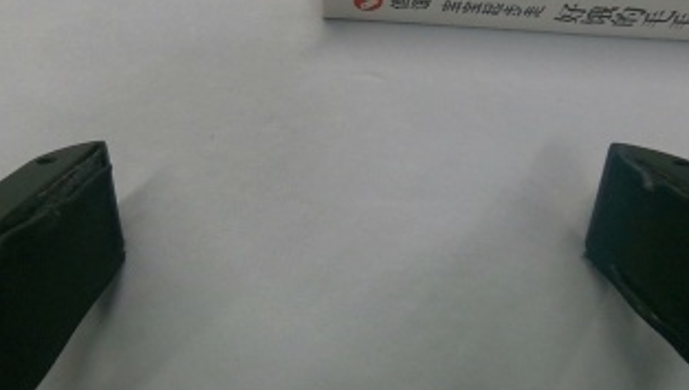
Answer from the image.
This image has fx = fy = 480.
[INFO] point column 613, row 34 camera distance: 117 mm
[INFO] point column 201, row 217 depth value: 97 mm
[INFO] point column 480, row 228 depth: 100 mm
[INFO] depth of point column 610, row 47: 118 mm
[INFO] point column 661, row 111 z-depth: 113 mm
